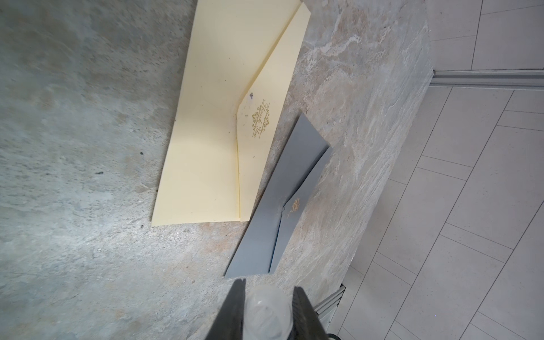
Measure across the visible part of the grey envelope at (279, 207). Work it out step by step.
Physical size ~ 21.9 cm
Edge pixels: (248, 275), (316, 130)
Size in pixels = sqrt((316 - 248)**2 + (275 - 130)**2) = 160 px
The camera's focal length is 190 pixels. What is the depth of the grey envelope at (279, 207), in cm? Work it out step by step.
Depth = focal length * physical size / size in pixels = 190 * 21.9 / 160 = 26.0 cm
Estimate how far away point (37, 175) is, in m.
0.110
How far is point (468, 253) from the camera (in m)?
0.526
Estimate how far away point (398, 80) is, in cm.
40.4
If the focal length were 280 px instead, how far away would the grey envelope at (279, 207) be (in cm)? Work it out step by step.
Depth = focal length * physical size / size in pixels = 280 * 21.9 / 160 = 38.3 cm
